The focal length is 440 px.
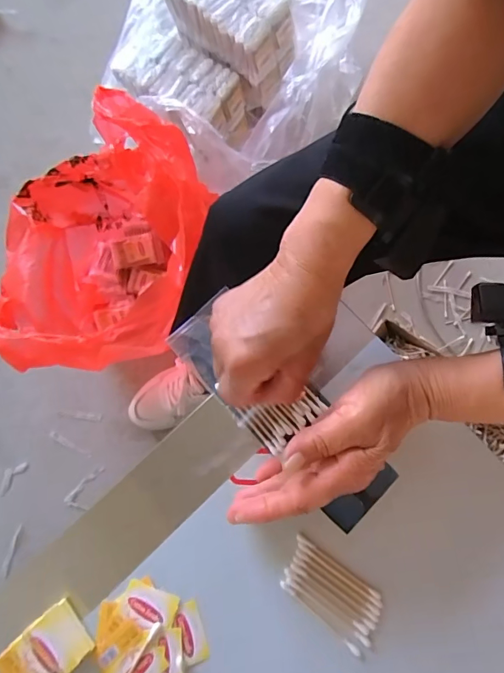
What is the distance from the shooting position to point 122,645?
0.334 metres

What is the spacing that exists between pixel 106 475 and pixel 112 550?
498mm

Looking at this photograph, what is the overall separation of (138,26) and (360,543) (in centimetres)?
83.3

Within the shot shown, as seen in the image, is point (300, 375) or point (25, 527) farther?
point (25, 527)

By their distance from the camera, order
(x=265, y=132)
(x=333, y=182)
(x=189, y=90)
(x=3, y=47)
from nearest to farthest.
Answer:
(x=333, y=182) < (x=265, y=132) < (x=189, y=90) < (x=3, y=47)

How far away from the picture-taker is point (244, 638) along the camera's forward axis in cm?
33.2

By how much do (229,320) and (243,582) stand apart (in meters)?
0.200

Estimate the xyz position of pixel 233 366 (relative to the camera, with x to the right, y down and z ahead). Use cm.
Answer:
(-1.0, 1.8, 27.2)

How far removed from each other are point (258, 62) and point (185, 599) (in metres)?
0.738

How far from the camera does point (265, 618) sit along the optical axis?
33.2 centimetres

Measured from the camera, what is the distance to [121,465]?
32.34 inches

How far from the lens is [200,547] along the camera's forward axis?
1.130ft

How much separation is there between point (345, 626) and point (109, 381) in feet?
2.039

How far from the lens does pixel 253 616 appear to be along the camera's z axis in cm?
33.3

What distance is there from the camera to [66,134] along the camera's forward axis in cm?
91.8

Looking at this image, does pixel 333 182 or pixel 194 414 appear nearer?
pixel 333 182

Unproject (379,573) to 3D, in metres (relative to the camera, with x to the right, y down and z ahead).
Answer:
(0.097, 0.175, 0.328)

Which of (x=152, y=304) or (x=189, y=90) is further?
(x=189, y=90)

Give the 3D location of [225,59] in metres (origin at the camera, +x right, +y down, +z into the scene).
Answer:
(-0.042, -0.479, 0.736)

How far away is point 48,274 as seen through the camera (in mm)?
638

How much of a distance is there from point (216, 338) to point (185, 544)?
0.545ft

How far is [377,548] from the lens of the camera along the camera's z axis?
1.082 ft

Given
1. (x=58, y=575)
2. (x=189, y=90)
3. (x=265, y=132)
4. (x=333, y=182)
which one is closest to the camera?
(x=333, y=182)
